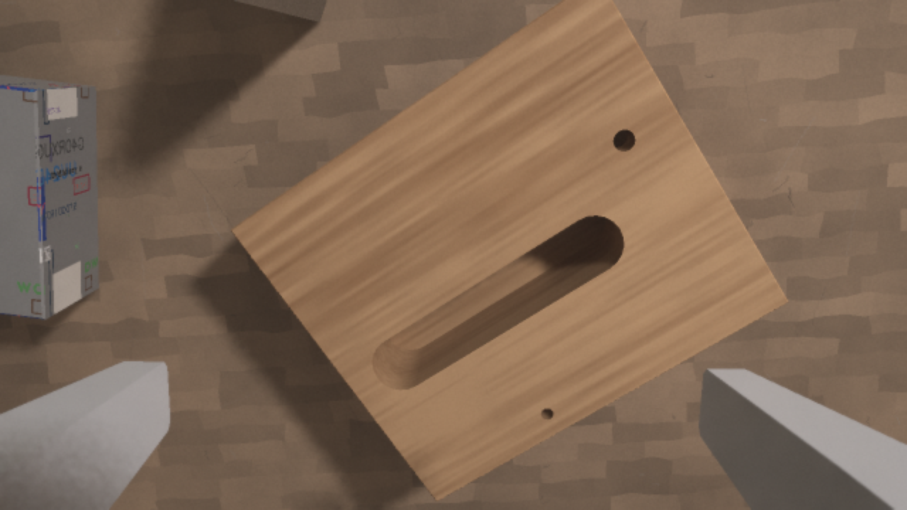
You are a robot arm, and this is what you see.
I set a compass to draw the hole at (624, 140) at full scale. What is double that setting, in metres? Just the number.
0.007
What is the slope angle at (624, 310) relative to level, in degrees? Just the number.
0
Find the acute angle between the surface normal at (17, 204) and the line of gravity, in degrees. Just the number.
0
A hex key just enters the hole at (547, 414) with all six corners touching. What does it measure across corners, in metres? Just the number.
0.004
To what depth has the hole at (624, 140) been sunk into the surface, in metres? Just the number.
0.012
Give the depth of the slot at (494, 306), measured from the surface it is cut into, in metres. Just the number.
0.035
